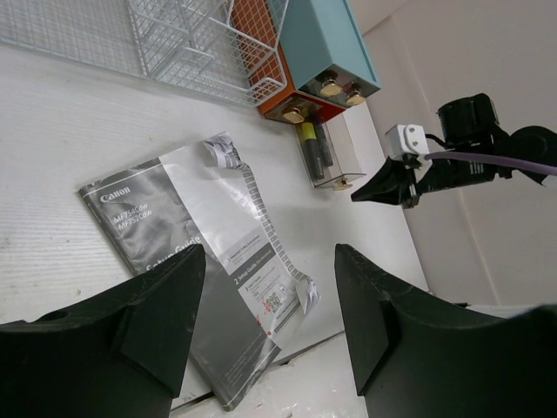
Q: Which is nearer in depth, the point at (118,77) or the point at (376,248)? Answer in a sentence.
A: Between the point at (118,77) and the point at (376,248), the one that comes first in depth is the point at (118,77).
Q: Would the point at (453,302) be more than 200cm from the camera in this shot? Answer yes or no.
A: No.
Q: distance camera the point at (62,169)
[centimeters] Answer in a sentence.
A: The estimated depth of the point at (62,169) from the camera is 30.4cm.
Q: How far is the point at (312,113) from where the picture was taken (centimeters)? Answer in a sentence.
A: Seen from the camera, the point at (312,113) lies at a depth of 58.8cm.
Q: What depth would a depth sensor at the camera report for the point at (531,241) (centimeters)? Answer in a sentence.
A: The distance between the lens and the point at (531,241) is 72.1cm.
Q: Between the point at (62,169) and the point at (376,248), what's the distance (centimeters)? Answer in a sentence.
A: A string stretched from the point at (62,169) to the point at (376,248) would measure 56.9cm.
Q: How far is the point at (118,77) located from the point at (453,302) (centimeters)? Answer in a sentence.
A: Measured in 3D, the distance from the point at (118,77) to the point at (453,302) is 82.9cm.
Q: Can you estimate how far the point at (531,241) is from the point at (455,236) (centimeters)? Answer in a sentence.
A: The point at (455,236) and the point at (531,241) sit about 14.9cm from each other.
